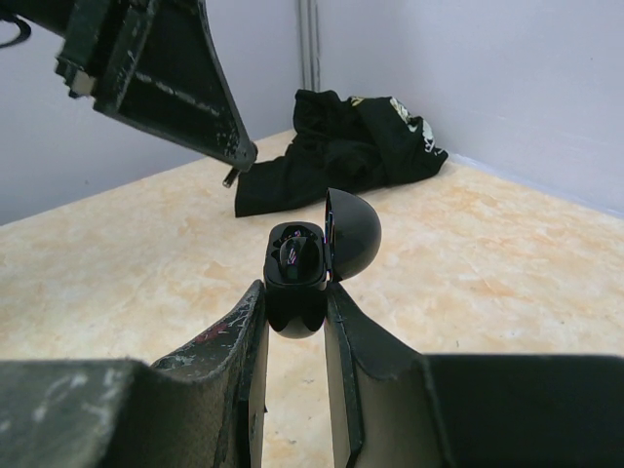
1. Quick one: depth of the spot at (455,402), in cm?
3.2cm
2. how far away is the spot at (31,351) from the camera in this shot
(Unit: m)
0.375m
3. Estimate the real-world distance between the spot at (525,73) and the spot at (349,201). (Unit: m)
0.559m
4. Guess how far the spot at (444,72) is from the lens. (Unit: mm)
648mm
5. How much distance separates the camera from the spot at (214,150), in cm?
21.5cm
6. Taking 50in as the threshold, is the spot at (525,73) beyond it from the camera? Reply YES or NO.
NO
